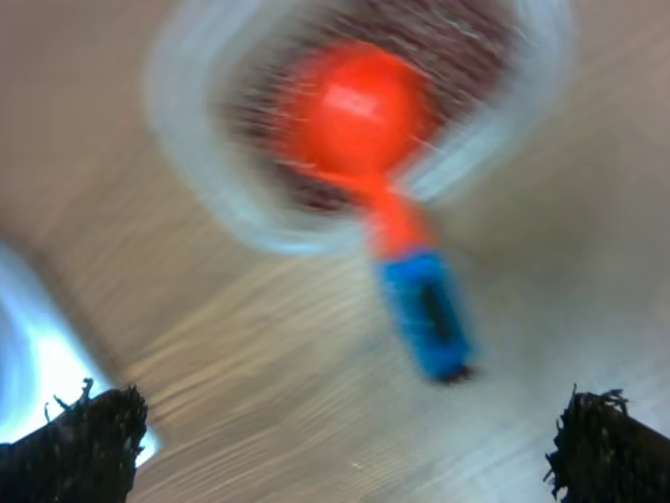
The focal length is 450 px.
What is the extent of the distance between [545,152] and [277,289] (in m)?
0.18

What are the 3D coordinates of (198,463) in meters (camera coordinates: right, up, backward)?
(-0.097, -0.152, -0.329)

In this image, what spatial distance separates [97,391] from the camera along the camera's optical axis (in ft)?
1.03

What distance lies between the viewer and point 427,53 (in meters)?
0.23

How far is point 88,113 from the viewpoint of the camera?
0.30m

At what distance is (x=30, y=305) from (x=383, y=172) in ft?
0.84

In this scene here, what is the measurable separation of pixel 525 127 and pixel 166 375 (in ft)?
0.92

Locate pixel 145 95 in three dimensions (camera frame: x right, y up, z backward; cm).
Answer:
(-12.0, 9.9, -29.2)

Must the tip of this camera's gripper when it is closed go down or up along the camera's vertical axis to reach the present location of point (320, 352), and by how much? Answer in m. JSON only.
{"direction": "down", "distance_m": 0.030}

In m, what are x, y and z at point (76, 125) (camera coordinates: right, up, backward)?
(-0.172, 0.084, -0.308)

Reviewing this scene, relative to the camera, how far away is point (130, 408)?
9.1cm

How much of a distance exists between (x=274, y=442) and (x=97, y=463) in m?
0.25

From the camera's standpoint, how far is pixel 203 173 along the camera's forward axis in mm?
291

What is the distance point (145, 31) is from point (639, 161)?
0.973 feet

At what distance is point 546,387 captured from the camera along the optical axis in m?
0.26

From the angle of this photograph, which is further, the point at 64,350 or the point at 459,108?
the point at 64,350

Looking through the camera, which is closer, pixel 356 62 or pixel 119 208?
pixel 356 62

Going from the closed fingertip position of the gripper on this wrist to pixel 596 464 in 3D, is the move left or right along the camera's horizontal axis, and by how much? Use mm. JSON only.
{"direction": "right", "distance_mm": 44}

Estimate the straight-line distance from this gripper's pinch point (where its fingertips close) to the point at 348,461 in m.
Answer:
0.23

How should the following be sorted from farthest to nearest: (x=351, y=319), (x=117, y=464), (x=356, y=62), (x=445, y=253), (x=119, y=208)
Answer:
(x=119, y=208)
(x=351, y=319)
(x=445, y=253)
(x=356, y=62)
(x=117, y=464)

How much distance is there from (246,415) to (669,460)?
284mm

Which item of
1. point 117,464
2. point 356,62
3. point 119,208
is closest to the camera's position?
point 117,464

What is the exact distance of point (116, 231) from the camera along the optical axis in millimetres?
313

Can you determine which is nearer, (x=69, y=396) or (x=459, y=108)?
(x=459, y=108)

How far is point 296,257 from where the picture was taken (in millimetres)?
284

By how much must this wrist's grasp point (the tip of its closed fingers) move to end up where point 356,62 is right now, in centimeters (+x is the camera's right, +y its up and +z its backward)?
(0.7, 13.1, -13.6)

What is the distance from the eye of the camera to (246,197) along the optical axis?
0.938 ft
